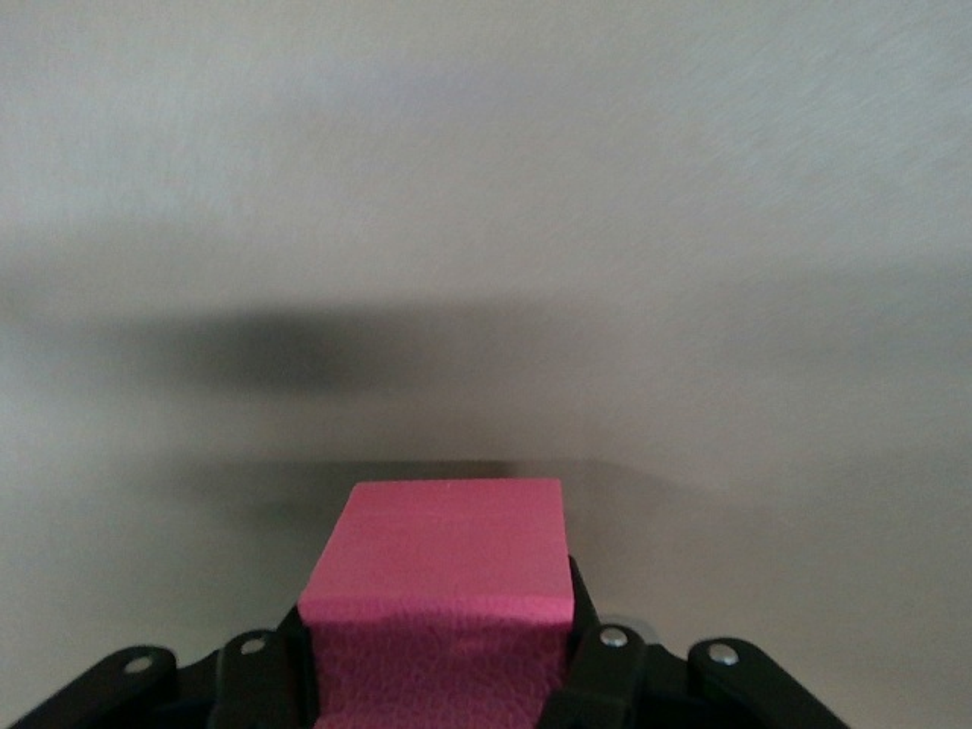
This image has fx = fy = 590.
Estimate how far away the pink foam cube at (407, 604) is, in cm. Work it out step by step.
Real size ≈ 5.5 cm
Opposite edges: (298, 604), (571, 604)
Size in the image = 571 − 298 = 273 px
Distance = focal length × real size ÷ size in the image = 590 × 5.5 ÷ 273 = 11.9 cm
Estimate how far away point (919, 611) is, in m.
0.19
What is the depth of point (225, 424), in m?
0.23
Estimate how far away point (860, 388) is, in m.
0.18
